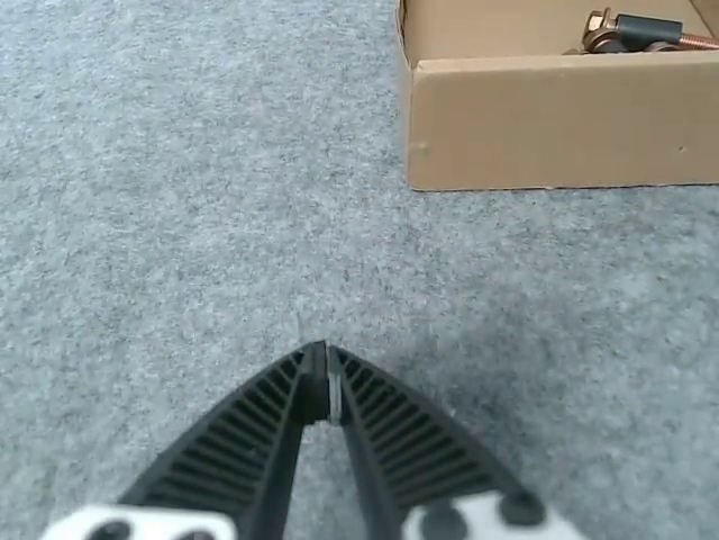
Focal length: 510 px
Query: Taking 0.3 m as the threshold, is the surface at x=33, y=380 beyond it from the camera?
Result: no
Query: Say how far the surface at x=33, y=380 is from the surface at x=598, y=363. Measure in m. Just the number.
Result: 0.221
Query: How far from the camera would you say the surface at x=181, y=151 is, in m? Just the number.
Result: 0.273
